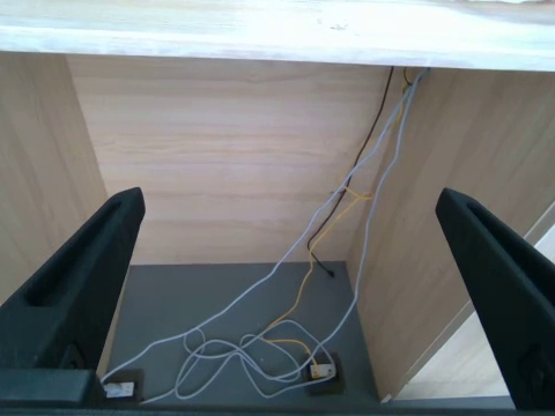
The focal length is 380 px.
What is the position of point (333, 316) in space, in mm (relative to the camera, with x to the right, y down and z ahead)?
(186, 357, 1282)

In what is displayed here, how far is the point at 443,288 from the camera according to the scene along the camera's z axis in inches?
31.61

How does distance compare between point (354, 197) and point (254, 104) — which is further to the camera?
point (354, 197)

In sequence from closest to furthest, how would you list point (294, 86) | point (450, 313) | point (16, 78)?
1. point (16, 78)
2. point (450, 313)
3. point (294, 86)

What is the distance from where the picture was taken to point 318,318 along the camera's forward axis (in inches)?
50.07

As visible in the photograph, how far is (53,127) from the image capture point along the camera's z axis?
29.99 inches

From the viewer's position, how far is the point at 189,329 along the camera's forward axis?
121.3 cm

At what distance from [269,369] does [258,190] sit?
536 millimetres

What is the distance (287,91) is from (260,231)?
0.504m

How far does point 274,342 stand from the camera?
3.965ft

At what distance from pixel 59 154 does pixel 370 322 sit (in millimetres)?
953

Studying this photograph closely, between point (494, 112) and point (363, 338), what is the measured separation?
81.5 cm

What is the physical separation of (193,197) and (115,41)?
3.033 feet

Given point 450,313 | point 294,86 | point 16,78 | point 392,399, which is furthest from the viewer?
point 392,399

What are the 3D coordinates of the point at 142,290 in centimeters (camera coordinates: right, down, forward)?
(-44.8, 27.7, 128.6)

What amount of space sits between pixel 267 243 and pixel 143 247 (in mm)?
417

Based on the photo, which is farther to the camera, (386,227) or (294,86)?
(386,227)

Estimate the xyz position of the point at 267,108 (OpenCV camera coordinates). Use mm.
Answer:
(-23, -242, 953)

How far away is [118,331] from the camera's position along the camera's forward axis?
1.198 metres

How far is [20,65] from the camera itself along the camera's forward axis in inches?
25.48

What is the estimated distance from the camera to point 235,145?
102.2cm

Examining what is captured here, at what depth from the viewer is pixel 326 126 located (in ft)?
3.305

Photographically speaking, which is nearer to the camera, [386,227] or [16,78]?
[16,78]
